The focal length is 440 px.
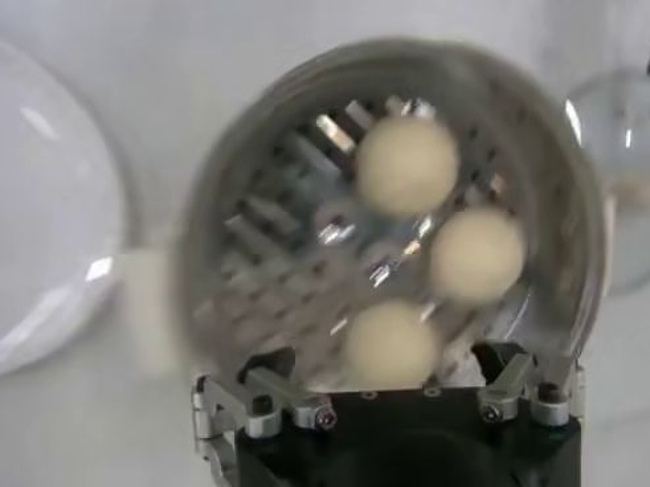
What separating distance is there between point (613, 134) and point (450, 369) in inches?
14.92

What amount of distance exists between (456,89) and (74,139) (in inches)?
13.29

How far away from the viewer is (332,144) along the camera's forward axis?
0.324m

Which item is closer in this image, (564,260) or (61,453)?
(564,260)

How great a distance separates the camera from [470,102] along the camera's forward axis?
329 mm

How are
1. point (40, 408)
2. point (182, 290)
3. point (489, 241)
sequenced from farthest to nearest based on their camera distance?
point (40, 408) > point (489, 241) > point (182, 290)

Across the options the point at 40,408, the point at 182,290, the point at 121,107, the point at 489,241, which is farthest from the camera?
the point at 40,408

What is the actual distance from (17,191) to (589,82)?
0.627 m

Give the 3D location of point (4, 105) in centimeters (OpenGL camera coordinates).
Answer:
(-27.8, 12.0, -40.4)

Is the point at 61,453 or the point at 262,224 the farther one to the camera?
the point at 61,453

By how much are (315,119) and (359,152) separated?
0.039m

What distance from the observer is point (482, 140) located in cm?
34.3

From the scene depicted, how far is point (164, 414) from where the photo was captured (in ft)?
1.635

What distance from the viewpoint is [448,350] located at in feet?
1.223

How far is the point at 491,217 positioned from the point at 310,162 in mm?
146

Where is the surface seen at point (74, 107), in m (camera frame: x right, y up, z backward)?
(-0.220, 0.120, -0.406)

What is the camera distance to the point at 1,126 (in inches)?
16.09

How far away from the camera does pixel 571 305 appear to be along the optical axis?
0.327 m

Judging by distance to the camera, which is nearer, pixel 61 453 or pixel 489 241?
pixel 489 241

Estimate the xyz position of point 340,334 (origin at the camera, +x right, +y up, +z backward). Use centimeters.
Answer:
(1.4, -7.4, -35.5)

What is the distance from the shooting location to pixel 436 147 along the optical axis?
29.5cm

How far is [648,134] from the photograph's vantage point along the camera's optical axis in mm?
522

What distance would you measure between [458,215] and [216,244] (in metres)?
0.187
